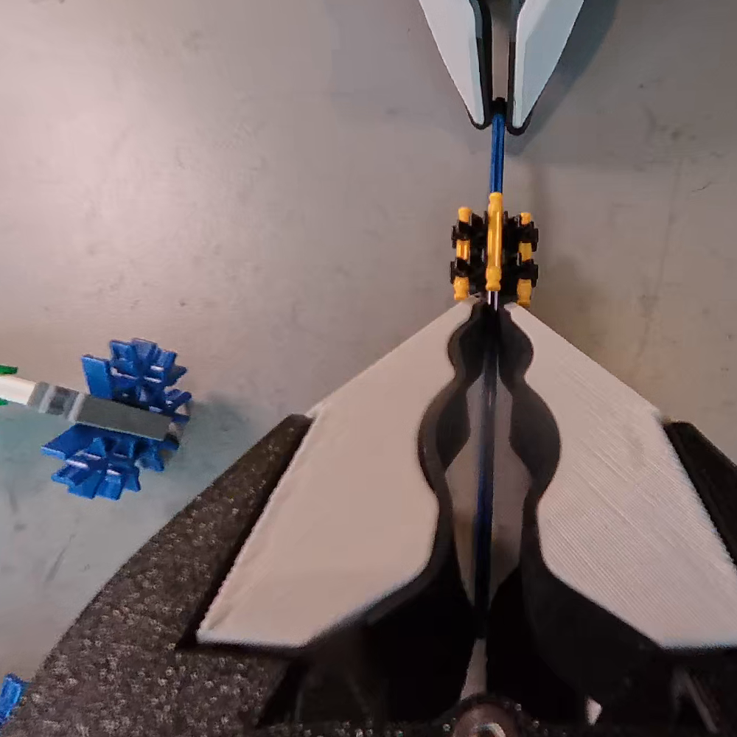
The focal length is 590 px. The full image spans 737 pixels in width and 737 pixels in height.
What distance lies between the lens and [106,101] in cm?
21.1

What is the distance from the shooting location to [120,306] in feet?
0.623

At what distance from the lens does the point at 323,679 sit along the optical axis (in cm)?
6.4

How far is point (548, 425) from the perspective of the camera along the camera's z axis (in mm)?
93

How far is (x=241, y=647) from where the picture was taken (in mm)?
68

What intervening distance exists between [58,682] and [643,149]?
6.79 inches

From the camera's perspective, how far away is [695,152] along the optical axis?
155 millimetres

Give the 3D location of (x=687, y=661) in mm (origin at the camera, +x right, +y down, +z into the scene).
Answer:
(34, 31, 57)

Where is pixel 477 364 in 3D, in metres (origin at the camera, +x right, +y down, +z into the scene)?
(0.024, -0.001, 0.123)

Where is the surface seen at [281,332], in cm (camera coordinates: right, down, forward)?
(-2.1, -1.0, 17.5)

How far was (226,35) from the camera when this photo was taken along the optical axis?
8.14 inches

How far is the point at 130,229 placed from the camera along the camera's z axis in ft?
0.644

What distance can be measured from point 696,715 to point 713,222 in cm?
13.8

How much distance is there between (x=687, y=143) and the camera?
0.514ft
